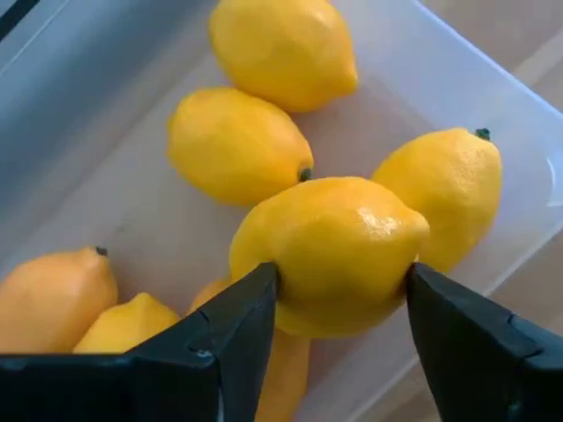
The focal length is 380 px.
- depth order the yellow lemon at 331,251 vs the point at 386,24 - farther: the point at 386,24
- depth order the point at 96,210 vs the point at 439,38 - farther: the point at 96,210
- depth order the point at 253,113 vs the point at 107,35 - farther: the point at 107,35
